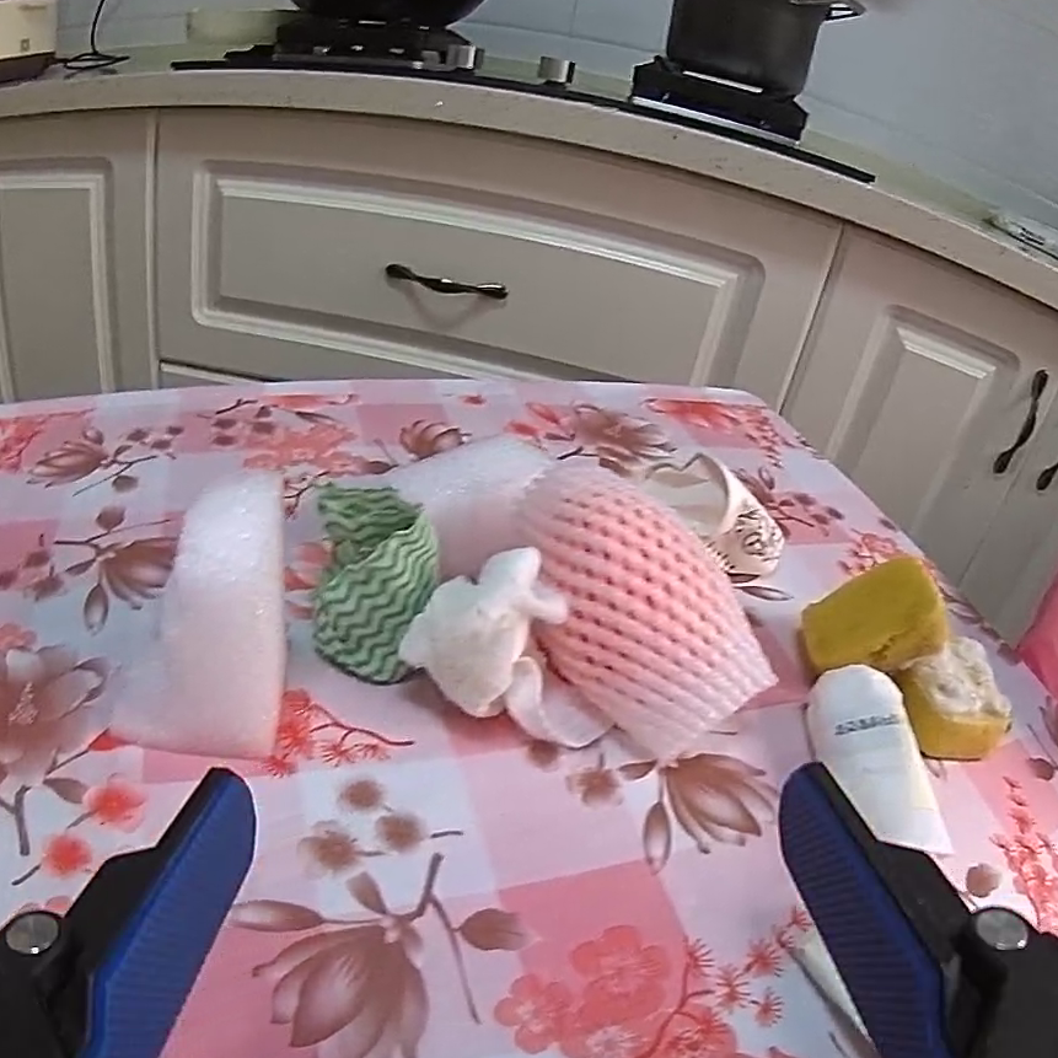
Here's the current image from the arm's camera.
1. Locate a white foam block with one point.
(221, 619)
2. Point to a crumpled tissue.
(485, 632)
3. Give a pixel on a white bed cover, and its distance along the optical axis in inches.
White bed cover not found
